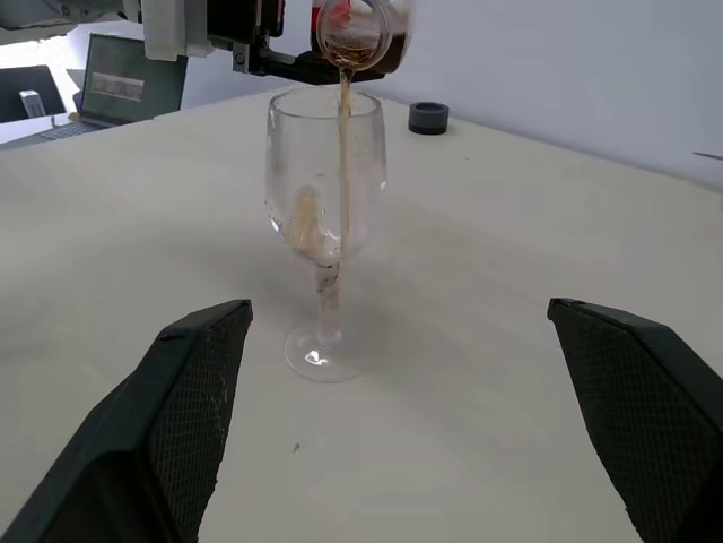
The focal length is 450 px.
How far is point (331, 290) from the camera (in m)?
0.290
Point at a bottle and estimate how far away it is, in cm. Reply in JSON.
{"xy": [359, 34], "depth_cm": 23.1}
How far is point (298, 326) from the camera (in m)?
0.338
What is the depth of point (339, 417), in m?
0.274
